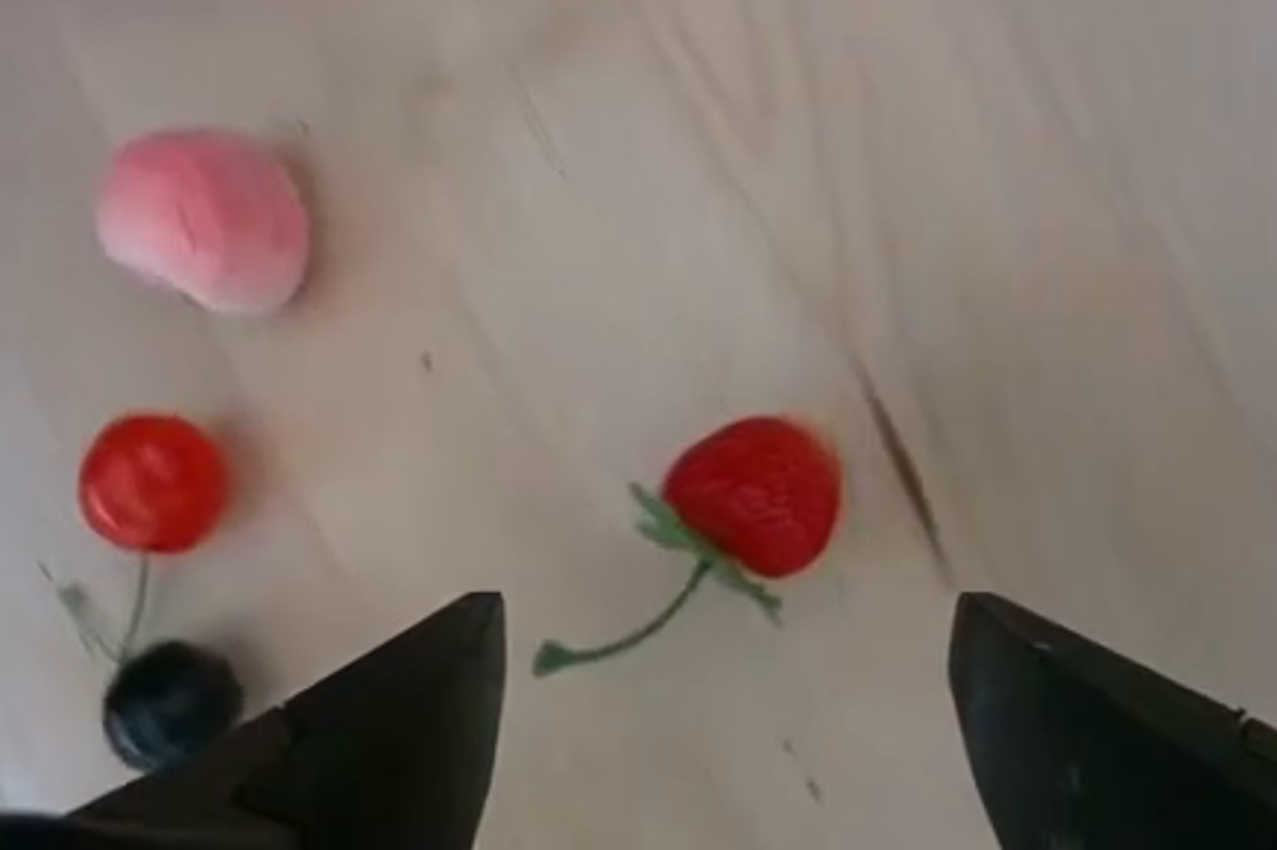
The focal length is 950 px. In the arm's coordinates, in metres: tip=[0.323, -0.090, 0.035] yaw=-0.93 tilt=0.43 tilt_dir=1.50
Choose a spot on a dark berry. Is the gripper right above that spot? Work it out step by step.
Dark berry: at (168, 701)
Where the gripper would land: (801, 577)
Gap right in the image ≈ -0.111 m
Gap up in the image ≈ -0.026 m
Image right, in the arm's axes = (cos(yaw), sin(yaw)) = (cos(-0.93), sin(-0.93)) = (0.598, -0.802)
Image up, in the arm's axes = (-sin(yaw), cos(yaw)) = (0.802, 0.598)
Move = gap right · image right + gap up · image up = -0.111 · (0.598, -0.802) + (-0.026) · (0.802, 0.598) = (-0.087, 0.073) m
New position = tip + move = (0.323, -0.090) + (-0.087, 0.073) = (0.236, -0.017) m
Distance to move = √((-0.087)² + 0.073²) = 0.114 m
Lined up (within 0.02 m)? 0.114 ≥ 0.02, so no
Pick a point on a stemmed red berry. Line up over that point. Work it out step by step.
Stemmed red berry: at (757, 493)
Where the gripper would land: (801, 577)
Gap right in the image ≈ -0.003 m
Gap up in the image ≈ 0.015 m
Image right, in the arm's axes = (cos(yaw), sin(yaw)) = (cos(-0.93), sin(-0.93)) = (0.598, -0.802)
Image up, in the arm's axes = (-sin(yaw), cos(yaw)) = (0.802, 0.598)
Move = gap right · image right + gap up · image up = -0.003 · (0.598, -0.802) + 0.015 · (0.802, 0.598) = (0.010, 0.011) m
New position = tip + move = (0.323, -0.090) + (0.010, 0.011) = (0.333, -0.079) m
Distance to move = √(0.010² + 0.011²) = 0.015 m
Lined up before the move (within 0.02 m)? 0.015 < 0.02, so yes
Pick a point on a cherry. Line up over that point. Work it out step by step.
Cherry: at (153, 485)
Where the gripper would land: (801, 577)
Gap right in the image ≈ -0.111 m
Gap up in the image ≈ 0.014 m
Image right, in the arm's axes = (cos(yaw), sin(yaw)) = (cos(-0.93), sin(-0.93)) = (0.598, -0.802)
Image up, in the arm's axes = (-sin(yaw), cos(yaw)) = (0.802, 0.598)
Move = gap right · image right + gap up · image up = -0.111 · (0.598, -0.802) + 0.014 · (0.802, 0.598) = (-0.055, 0.097) m
New position = tip + move = (0.323, -0.090) + (-0.055, 0.097) = (0.268, 0.007) m
Distance to move = √((-0.055)² + 0.097²) = 0.112 m
Lined up before the move (within 0.02 m)? 0.112 ≥ 0.02, so no
